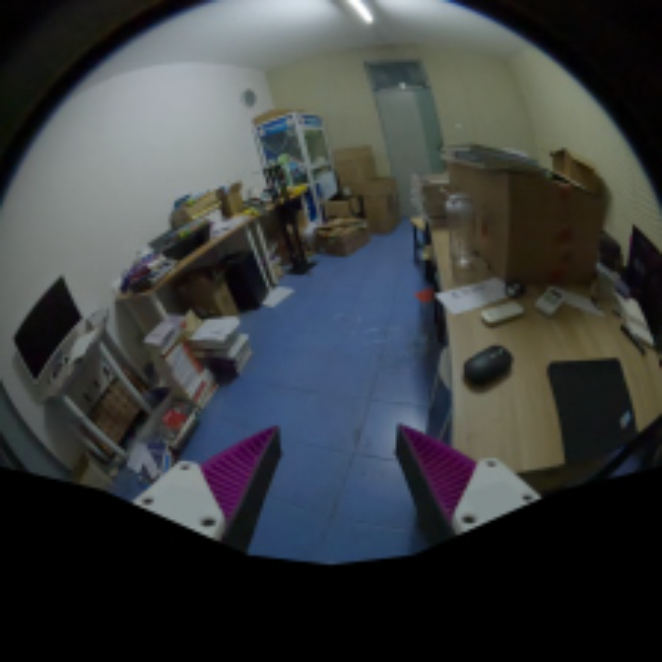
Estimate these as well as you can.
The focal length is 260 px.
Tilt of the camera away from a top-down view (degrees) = 53
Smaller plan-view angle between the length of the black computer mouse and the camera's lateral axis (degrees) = 17
